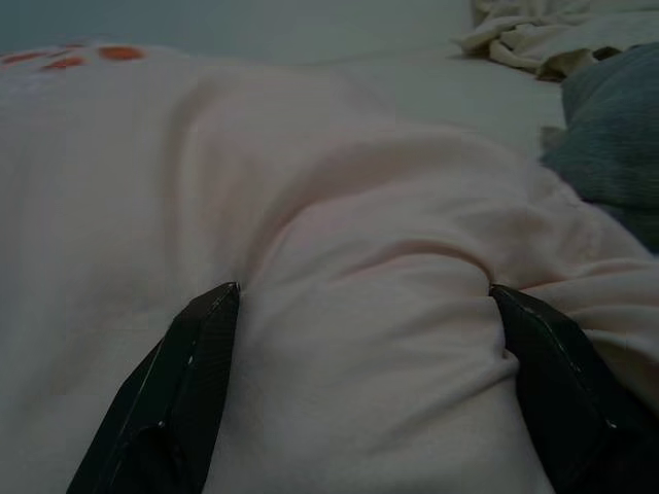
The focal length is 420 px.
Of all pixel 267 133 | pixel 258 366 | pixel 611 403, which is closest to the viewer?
pixel 611 403

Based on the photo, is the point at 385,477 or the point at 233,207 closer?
the point at 385,477

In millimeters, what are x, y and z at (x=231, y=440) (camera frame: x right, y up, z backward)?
(-20, -41, -86)

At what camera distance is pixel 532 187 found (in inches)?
4.87

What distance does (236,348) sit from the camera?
0.100 metres

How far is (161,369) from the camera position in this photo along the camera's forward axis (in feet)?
0.239

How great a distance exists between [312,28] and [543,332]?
2.941 feet

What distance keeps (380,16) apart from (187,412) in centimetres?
93.0

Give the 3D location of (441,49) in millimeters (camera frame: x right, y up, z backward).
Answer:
(244, 414, -883)

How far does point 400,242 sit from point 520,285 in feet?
0.115

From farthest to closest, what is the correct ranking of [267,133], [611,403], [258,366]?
[267,133]
[258,366]
[611,403]

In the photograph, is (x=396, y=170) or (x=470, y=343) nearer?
(x=470, y=343)

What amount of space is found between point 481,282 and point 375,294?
28 mm

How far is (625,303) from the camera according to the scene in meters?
0.095

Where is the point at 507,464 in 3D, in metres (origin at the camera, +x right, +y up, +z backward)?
(0.033, -0.040, -0.075)

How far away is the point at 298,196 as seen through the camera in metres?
0.119

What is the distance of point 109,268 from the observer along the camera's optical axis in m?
0.107

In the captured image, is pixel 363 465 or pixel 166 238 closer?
pixel 363 465

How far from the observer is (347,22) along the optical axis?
84.8cm

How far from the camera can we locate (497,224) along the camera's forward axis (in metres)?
0.110

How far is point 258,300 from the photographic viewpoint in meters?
0.104

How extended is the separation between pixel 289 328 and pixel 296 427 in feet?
0.072

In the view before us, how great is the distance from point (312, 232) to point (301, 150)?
0.092ft
